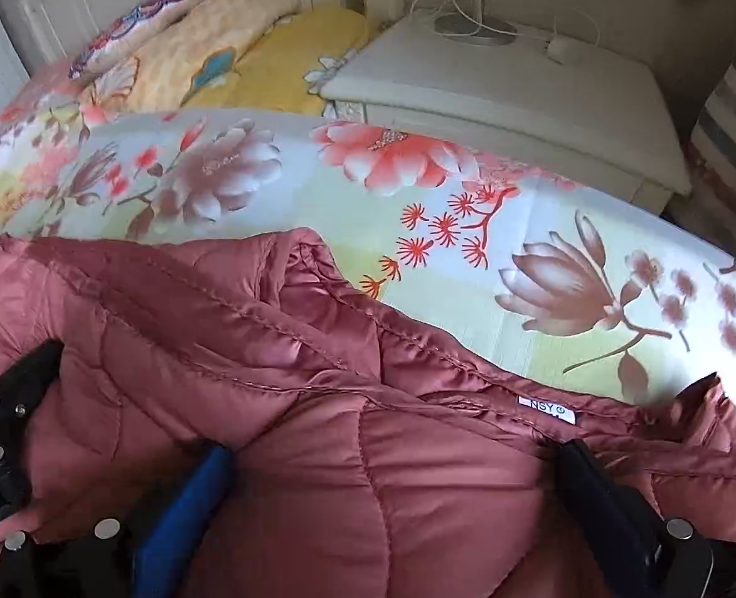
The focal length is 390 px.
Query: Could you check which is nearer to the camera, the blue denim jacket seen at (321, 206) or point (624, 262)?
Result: I don't see a blue denim jacket.
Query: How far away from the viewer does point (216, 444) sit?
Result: 8.9 centimeters
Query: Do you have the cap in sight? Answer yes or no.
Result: no
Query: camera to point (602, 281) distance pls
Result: 12.1 centimeters
